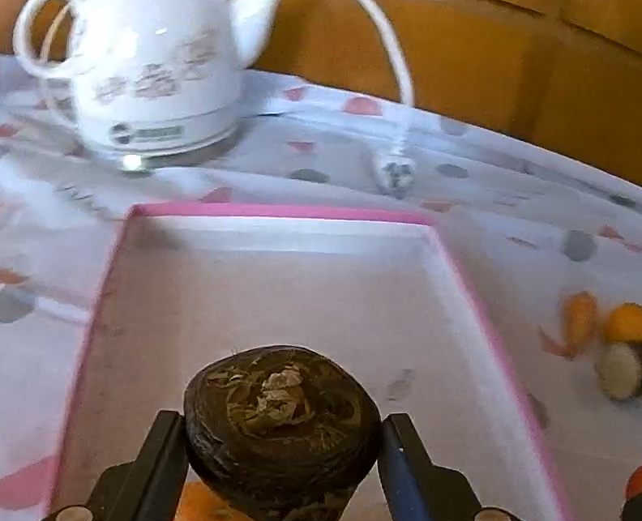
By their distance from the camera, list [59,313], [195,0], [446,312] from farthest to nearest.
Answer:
[195,0]
[446,312]
[59,313]

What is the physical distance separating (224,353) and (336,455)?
144 millimetres

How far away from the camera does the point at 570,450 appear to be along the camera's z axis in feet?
0.714

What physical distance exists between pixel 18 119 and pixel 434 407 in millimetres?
470

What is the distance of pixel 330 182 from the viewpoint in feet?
1.276

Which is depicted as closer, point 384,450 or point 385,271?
point 384,450

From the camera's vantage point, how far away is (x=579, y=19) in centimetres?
40.4

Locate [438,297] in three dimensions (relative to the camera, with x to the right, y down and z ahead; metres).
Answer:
(0.069, 0.022, 0.289)

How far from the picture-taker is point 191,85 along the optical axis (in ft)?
1.145

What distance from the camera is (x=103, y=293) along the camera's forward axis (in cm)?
22.2

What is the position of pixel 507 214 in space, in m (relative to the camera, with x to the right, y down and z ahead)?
(0.147, -0.037, 0.372)

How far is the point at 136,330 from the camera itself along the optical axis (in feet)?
0.776

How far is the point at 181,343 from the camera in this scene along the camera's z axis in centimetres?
23.4

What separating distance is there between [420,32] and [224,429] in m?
0.453

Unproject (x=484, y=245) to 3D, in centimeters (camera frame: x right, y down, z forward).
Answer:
(11.5, -1.1, 33.8)

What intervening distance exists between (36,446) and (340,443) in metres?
0.154

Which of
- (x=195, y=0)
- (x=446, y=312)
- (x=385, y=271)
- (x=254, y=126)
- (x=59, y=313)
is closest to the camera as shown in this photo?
(x=59, y=313)

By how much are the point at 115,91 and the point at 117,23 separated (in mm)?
53

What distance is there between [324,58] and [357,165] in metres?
0.143

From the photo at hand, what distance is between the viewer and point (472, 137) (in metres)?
0.459

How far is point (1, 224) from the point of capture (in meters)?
0.297

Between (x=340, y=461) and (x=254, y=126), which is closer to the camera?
(x=340, y=461)

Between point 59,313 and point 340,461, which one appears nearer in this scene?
point 340,461
